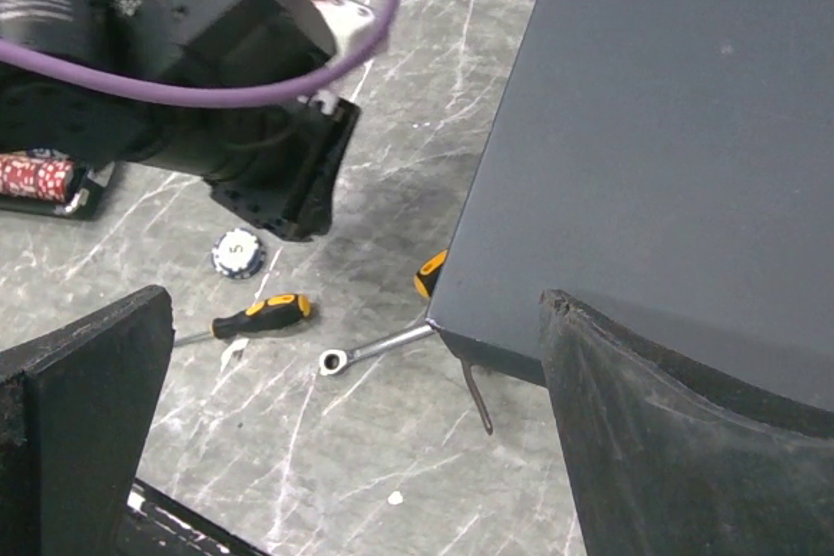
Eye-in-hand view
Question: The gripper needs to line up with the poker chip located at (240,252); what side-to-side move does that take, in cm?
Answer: Left by 11.4 cm

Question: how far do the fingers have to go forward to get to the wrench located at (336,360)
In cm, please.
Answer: 15.0 cm

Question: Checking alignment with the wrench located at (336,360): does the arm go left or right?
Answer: Left

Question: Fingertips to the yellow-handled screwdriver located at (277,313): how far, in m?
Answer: 0.356 m

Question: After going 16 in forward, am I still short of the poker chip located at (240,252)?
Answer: No

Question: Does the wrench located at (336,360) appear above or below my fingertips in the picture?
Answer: Below

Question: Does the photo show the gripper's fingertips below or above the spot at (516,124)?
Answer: Below

